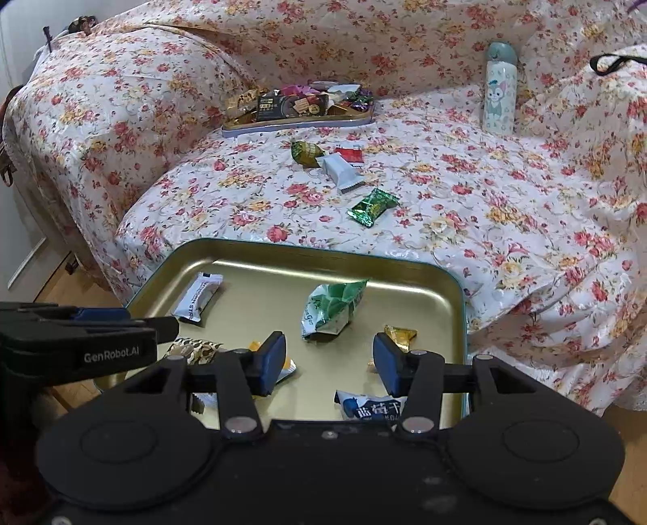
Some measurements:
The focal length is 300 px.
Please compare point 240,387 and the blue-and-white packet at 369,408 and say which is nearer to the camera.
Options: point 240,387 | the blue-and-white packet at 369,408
point 240,387
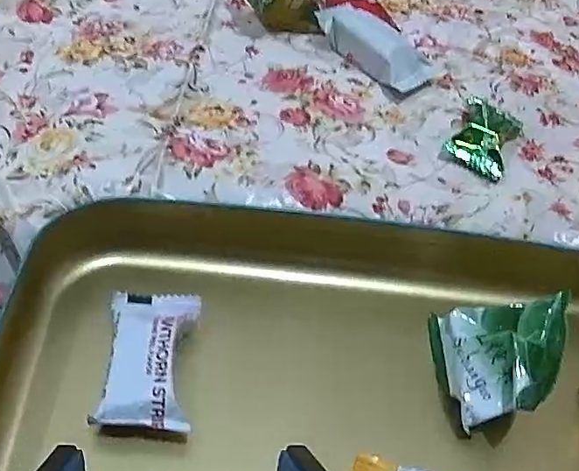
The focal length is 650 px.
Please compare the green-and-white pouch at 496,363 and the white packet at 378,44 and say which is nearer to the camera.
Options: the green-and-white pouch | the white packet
the green-and-white pouch
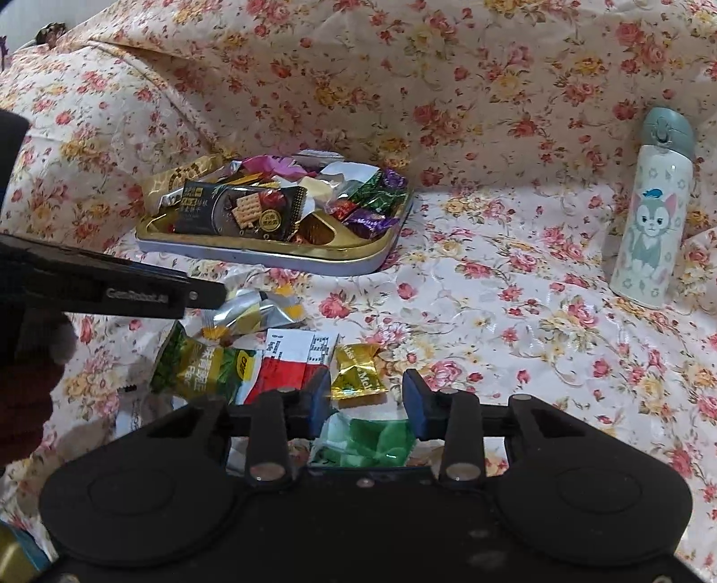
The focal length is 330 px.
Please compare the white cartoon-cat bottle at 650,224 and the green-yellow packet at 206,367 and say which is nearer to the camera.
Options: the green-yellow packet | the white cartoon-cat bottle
the green-yellow packet
